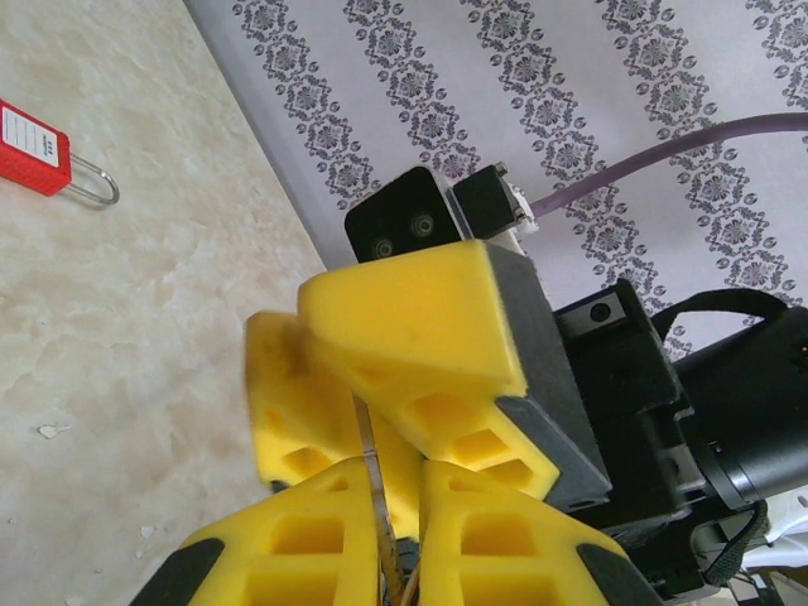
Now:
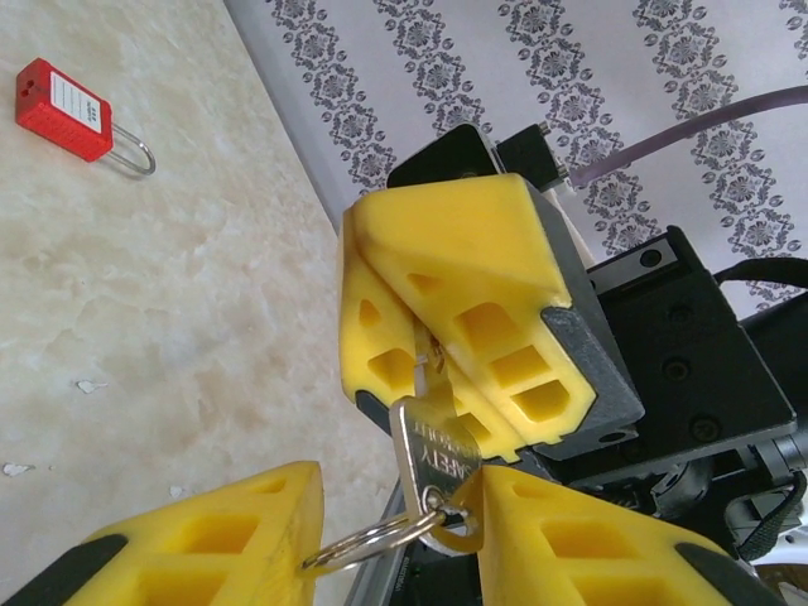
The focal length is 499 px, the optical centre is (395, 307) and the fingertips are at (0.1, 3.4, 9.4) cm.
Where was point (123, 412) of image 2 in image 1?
[88, 454]
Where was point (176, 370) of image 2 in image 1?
[145, 404]
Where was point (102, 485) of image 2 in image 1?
[67, 533]
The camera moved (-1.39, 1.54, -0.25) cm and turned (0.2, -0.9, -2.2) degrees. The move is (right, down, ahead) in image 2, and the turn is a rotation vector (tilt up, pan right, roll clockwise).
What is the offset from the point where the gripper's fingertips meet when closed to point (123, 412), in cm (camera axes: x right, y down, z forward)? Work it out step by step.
Same point in image 1: (88, 454)
Lens distortion: small
Corrected for the turn = (88, 454) rotated by (-0.2, 0.9, 2.2) degrees = (93, 443)
Shift in y = 443 − 412 = 31 px
Pixels from centre = 443 − 307 = 136 px
Depth = (focal length × move down − pixels from centre × move ahead) ÷ shift = (499 × 1.54 − 136 × (-0.25)) ÷ 31 = (768.46 − (-34)) ÷ 31 = 802.46 ÷ 31 = 25.9 cm
Right of the camera ≈ -14.3 cm
Down from the camera ≈ 5.5 cm
From the fingertips = (right, down, depth) − fingertips = (-14.3, 5.5, 25.9) − (0.1, 3.4, 9.4) = (-14.4, 2.1, 16.5) cm
Would the fingertips close on that exact spot? no
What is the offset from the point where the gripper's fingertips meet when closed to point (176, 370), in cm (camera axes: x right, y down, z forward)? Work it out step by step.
Same point in image 1: (145, 404)
Lens distortion: small
Corrected for the turn = (145, 404) rotated by (-0.2, 0.9, 2.2) degrees = (151, 396)
Shift in y = 396 − 370 = 26 px
Pixels from centre = 396 − 307 = 89 px
Depth = (focal length × move down − pixels from centre × move ahead) ÷ shift = (499 × 1.54 − 89 × (-0.25)) ÷ 26 = (768.46 − (-22.25)) ÷ 26 = 790.71 ÷ 26 = 30.4 cm
Right of the camera ≈ -13.5 cm
Down from the camera ≈ 3.9 cm
From the fingertips = (right, down, depth) − fingertips = (-13.5, 3.9, 30.4) − (0.1, 3.4, 9.4) = (-13.6, 0.5, 21.0) cm
Would the fingertips close on that exact spot? no
